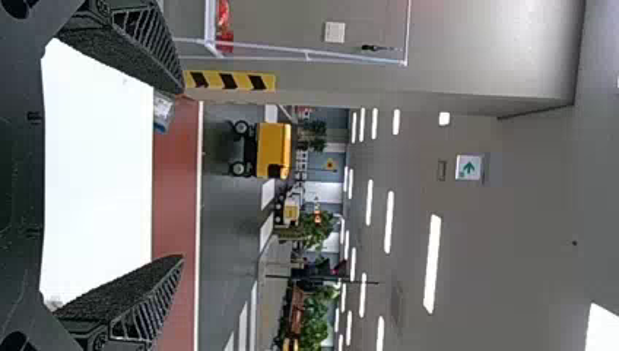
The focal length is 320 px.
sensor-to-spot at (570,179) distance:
1.96 m.
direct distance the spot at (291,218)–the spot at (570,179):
7.33 m.
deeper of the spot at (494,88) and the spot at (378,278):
The spot at (378,278).
